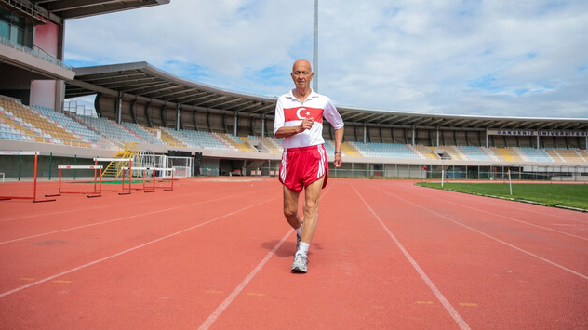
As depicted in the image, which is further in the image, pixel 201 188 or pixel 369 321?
pixel 201 188

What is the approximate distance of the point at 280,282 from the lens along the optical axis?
10.8 ft

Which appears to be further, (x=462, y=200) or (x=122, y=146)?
(x=122, y=146)

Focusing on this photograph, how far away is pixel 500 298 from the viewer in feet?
9.60

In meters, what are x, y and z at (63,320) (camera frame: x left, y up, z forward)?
(1.50, -1.01, 2.42)

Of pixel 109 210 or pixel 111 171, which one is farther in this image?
pixel 111 171

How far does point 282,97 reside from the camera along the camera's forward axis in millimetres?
4062

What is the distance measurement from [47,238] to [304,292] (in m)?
4.07

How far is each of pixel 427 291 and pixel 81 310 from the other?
2668mm

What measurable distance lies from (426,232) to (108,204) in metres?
8.37

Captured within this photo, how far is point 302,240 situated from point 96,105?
3901cm

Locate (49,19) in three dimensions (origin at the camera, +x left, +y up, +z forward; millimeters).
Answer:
(18083, 10757, 27045)

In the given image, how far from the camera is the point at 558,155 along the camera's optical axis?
54418mm

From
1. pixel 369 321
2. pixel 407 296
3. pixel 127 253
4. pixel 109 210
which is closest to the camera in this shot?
pixel 369 321

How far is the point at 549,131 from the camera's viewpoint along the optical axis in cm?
5535

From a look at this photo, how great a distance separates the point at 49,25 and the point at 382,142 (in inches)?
1698

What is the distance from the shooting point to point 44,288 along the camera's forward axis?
304 centimetres

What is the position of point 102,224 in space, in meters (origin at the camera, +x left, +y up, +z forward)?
(3.36, -1.04, 6.48)

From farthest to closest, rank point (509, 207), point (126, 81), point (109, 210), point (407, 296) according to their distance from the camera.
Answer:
point (126, 81), point (509, 207), point (109, 210), point (407, 296)

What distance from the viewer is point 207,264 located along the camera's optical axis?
3.85 meters

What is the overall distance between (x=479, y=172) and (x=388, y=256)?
160 feet

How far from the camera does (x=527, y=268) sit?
12.9 ft

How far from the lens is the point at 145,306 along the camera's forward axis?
8.72 feet
